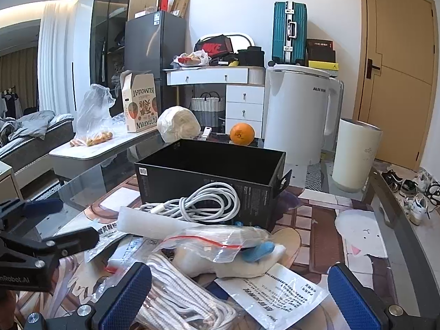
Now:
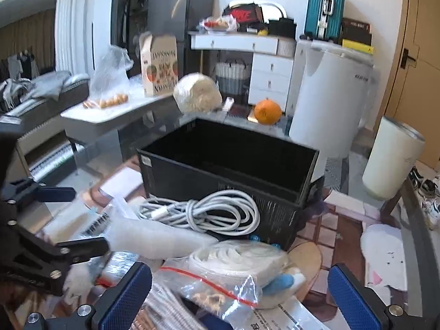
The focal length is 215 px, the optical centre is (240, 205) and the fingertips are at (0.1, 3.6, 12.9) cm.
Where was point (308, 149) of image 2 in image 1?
[276, 151]
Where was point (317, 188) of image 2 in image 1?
[286, 179]
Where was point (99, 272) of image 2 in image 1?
[105, 265]
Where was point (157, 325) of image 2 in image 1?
[160, 294]
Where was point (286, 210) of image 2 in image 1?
[260, 192]
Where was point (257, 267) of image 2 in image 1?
[241, 240]
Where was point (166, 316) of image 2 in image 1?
[168, 283]
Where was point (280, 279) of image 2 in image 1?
[262, 245]
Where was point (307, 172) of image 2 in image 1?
[276, 165]
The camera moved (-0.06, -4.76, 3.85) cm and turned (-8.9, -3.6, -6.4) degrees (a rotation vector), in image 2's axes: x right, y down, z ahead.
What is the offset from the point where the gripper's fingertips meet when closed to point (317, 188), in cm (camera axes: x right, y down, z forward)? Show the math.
Same point in image 1: (286, 179)
Lens distortion: small
Without the rotation = (286, 179) rotated by (8.9, 3.6, 6.4) degrees = (307, 150)
Shift in y = 150 - 188 = -38 px
Pixels from centre = 150 - 205 = -55 px
Depth = (focal length · move down - pixels from centre · move ahead) / shift = (215 · (-4.76) - (-55) · 3.85) / (-38) = (-1023.4 - (-211.75)) / (-38) = -811.65 / (-38) = 21.4 cm
Right of the camera ≈ 8.0 cm
Down from the camera ≈ -1.8 cm
From the fingertips = (right, down, depth) - fingertips = (8.0, -1.8, 21.4) - (0.1, 3.6, 12.9) = (7.9, -5.4, 8.5) cm
Between the fingers? no
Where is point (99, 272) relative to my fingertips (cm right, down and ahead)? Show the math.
Same point in image 1: (105, 265)
Lens distortion: too large to triangulate
Depth ≈ 16.7 cm
Right of the camera ≈ -13.6 cm
Down from the camera ≈ 6.5 cm
From the fingertips = (right, down, depth) - fingertips = (-13.6, 6.5, 16.7) - (0.1, 3.6, 12.9) = (-13.7, 2.9, 3.8) cm
Between the fingers? no
